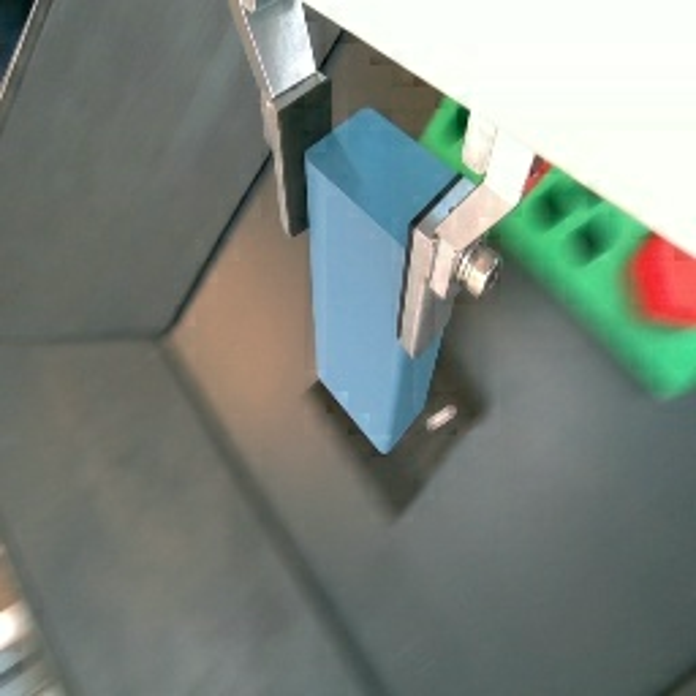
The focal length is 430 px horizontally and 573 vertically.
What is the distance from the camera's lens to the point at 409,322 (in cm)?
13.0

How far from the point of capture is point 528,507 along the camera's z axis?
362 mm

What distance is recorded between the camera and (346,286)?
155mm

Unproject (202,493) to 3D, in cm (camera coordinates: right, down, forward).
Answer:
(-14.5, 11.5, 44.6)

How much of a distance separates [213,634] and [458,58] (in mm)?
429

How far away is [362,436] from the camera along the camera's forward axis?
0.390m

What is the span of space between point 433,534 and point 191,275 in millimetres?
328

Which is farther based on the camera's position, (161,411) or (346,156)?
(161,411)

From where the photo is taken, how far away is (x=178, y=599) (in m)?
0.405

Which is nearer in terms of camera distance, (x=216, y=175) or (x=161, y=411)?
(x=216, y=175)

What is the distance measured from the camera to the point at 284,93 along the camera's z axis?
12.8cm

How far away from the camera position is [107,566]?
40.4 centimetres

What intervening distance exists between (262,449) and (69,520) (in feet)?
0.632

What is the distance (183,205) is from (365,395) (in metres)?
0.335

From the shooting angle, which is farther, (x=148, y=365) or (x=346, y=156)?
(x=148, y=365)

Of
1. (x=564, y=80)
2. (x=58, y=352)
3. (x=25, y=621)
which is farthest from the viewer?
(x=58, y=352)

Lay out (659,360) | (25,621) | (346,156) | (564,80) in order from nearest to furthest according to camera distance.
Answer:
1. (564,80)
2. (346,156)
3. (659,360)
4. (25,621)

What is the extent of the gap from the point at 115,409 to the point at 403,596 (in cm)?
33.7

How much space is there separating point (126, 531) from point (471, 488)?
0.335 m

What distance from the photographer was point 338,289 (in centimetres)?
16.0

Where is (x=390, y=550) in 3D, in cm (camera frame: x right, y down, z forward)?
(4.8, 14.7, 40.8)

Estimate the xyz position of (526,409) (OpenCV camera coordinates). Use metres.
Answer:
(0.159, 0.039, 0.361)

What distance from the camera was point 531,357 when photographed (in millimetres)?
359
